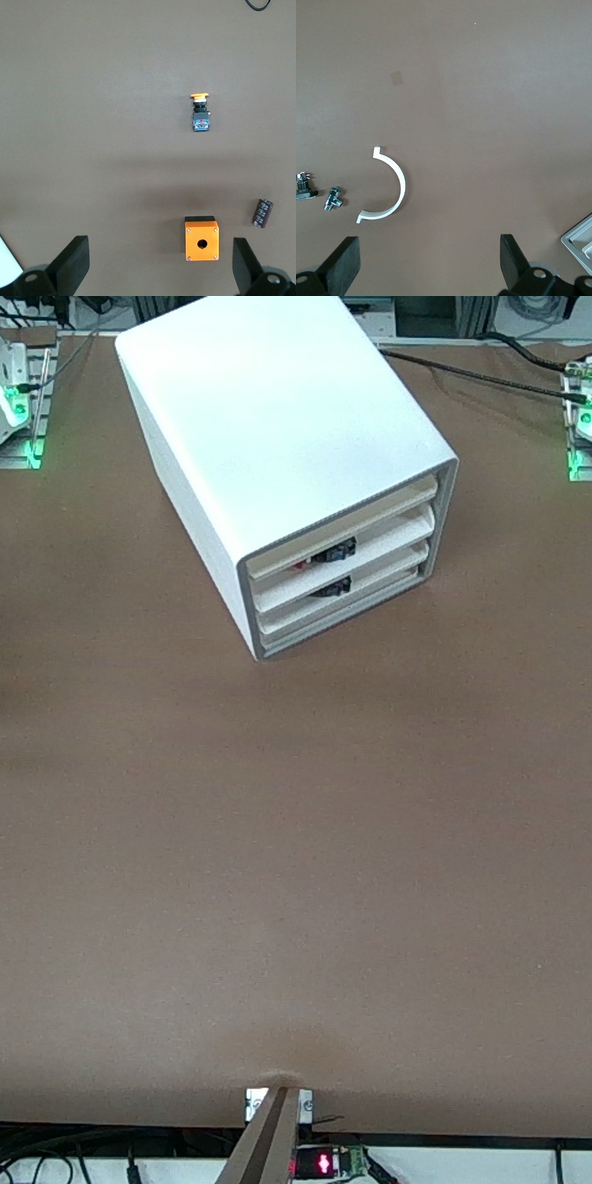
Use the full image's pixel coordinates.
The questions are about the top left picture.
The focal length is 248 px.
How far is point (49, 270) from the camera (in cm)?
11.5
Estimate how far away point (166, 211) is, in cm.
58.8
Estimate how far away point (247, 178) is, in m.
0.579
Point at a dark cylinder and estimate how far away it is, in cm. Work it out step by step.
Position in the image: (262, 212)
Edge pixels: (257, 227), (266, 200)
Span in the image = sqrt((266 - 257)**2 + (227 - 200)**2) = 28 px
Physical span ~ 6.5 cm
Distance from the camera = focal length * physical span / span in the image = 248 * 6.5 / 28 = 57.6 cm
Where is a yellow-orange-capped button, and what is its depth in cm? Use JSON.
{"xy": [200, 114], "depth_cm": 52.8}
